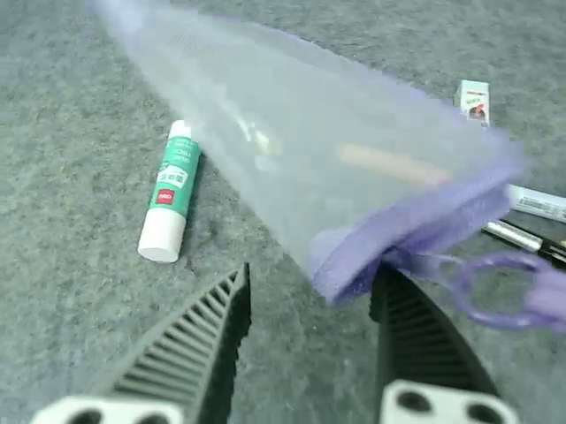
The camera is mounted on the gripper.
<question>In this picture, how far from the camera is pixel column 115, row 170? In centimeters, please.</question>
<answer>24 centimeters</answer>
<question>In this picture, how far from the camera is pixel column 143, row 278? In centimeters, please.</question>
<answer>20 centimeters</answer>
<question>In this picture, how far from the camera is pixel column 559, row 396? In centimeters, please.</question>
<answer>17 centimeters</answer>
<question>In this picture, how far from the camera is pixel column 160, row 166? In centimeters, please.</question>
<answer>24 centimeters</answer>
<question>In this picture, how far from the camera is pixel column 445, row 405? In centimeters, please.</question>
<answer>7 centimeters</answer>
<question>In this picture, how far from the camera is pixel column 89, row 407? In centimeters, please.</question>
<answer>7 centimeters</answer>
